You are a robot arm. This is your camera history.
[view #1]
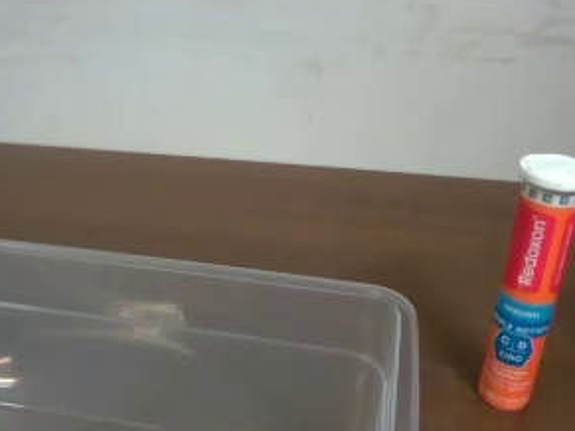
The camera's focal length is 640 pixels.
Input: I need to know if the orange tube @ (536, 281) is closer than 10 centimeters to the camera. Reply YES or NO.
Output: NO
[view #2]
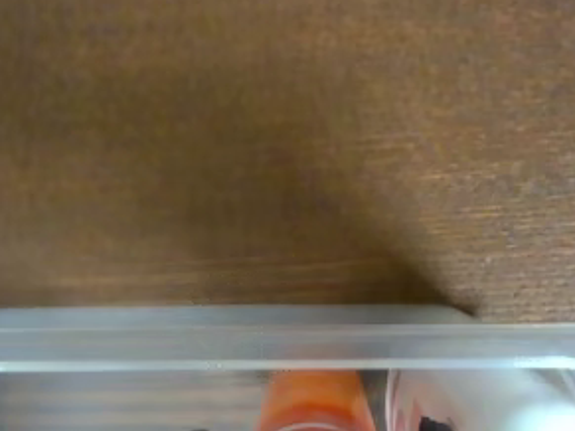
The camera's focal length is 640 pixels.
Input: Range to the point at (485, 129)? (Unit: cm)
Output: about 20.1 centimeters
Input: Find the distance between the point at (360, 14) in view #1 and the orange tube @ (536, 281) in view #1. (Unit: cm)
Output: about 32.9 centimeters
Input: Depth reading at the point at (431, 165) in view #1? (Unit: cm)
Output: about 61.5 centimeters
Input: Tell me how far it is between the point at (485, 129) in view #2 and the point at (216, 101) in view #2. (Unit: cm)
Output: about 8.5 centimeters
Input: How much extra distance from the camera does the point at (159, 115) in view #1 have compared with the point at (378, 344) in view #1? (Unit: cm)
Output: about 37.1 centimeters
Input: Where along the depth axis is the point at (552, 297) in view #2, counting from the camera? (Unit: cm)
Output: about 20.1 centimeters
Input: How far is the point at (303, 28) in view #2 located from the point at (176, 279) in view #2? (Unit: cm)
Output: about 9.0 centimeters
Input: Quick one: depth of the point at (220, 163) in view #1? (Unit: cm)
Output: about 64.5 centimeters
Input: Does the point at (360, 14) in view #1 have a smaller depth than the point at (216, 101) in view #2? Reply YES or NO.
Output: NO
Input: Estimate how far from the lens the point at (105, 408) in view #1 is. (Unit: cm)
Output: about 33.1 centimeters
